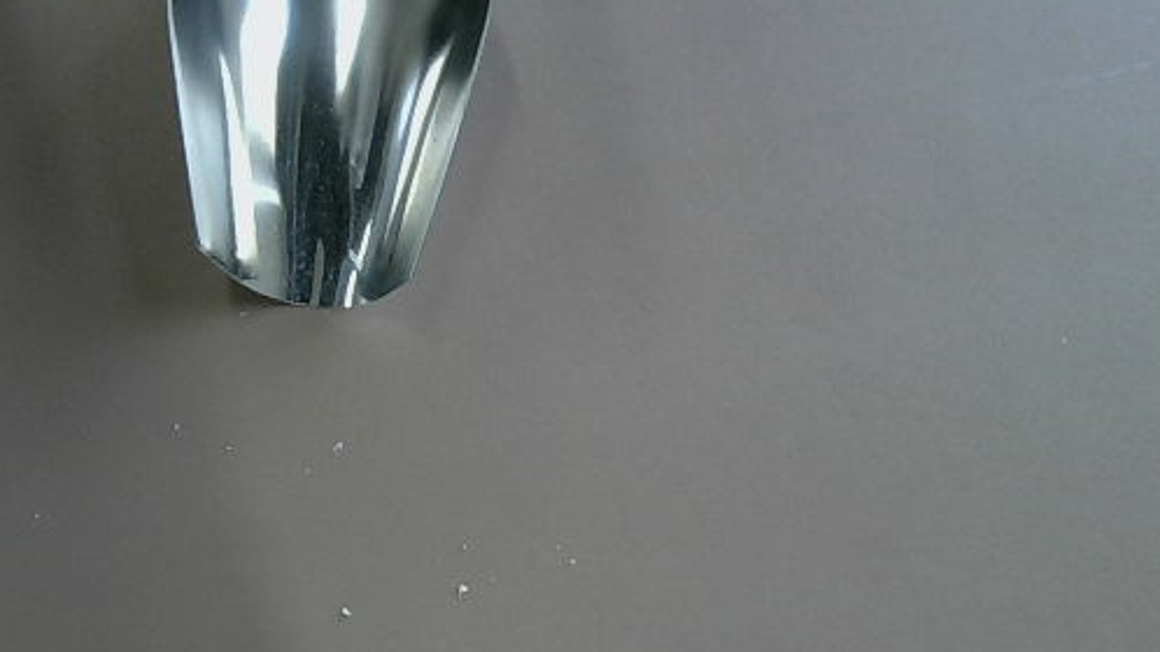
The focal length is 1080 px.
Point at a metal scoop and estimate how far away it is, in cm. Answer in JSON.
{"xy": [329, 47], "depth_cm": 33.2}
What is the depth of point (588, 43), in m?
0.359
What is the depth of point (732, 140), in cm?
36.1
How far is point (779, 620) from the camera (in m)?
0.364
